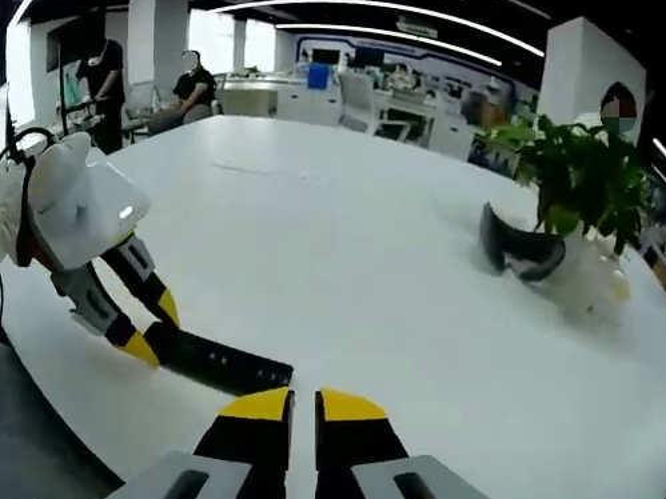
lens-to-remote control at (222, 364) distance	22.0 cm
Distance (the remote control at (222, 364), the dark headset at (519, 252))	48.7 cm
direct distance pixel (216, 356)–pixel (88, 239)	15.5 cm
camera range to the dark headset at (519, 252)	42.4 cm
